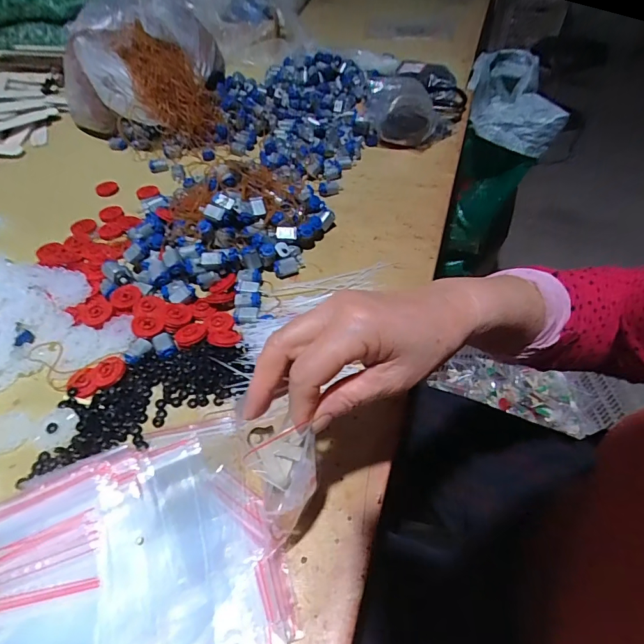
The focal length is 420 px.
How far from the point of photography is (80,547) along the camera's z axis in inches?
12.03

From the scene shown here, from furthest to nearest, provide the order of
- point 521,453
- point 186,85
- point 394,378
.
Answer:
1. point 186,85
2. point 521,453
3. point 394,378

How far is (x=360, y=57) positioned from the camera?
87.0 centimetres

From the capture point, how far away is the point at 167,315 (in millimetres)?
443

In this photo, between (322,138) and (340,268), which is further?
(322,138)

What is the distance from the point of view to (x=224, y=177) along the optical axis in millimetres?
532

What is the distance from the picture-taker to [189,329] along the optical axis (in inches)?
17.33

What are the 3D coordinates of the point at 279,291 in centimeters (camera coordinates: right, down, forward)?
(-4.9, -3.6, 49.1)

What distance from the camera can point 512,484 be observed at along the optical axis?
1.555ft

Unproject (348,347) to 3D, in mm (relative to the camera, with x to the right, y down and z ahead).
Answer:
(14, 14, 230)

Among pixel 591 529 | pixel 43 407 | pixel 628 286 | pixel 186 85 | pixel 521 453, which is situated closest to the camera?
pixel 591 529

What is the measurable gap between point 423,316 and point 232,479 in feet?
0.694

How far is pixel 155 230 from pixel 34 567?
1.142ft

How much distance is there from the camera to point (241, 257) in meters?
0.494

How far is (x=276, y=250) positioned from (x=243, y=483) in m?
0.267

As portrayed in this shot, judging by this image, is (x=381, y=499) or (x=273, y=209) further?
(x=273, y=209)

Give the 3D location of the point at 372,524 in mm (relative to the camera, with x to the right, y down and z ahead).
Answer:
(38, 155, 322)

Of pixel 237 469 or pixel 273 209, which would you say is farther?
pixel 273 209

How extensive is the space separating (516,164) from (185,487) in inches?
31.54

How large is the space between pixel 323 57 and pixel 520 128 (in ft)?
1.311

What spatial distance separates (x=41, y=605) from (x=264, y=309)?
0.999 feet

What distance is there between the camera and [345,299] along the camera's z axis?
24.1cm

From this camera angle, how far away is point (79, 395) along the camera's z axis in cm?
39.7
